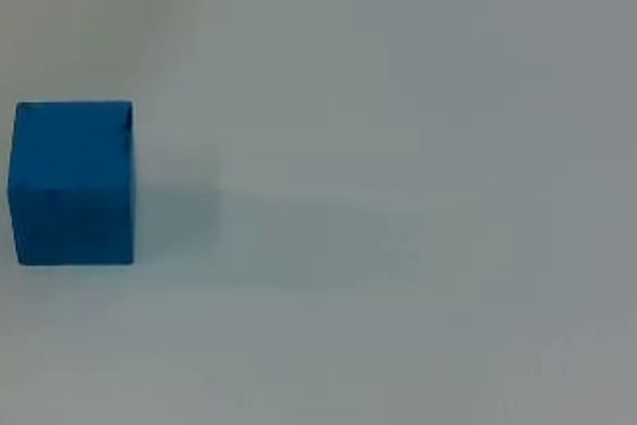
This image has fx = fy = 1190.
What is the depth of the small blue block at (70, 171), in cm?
50.3
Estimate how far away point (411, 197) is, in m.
0.533
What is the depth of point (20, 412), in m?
0.462
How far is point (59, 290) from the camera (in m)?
0.500
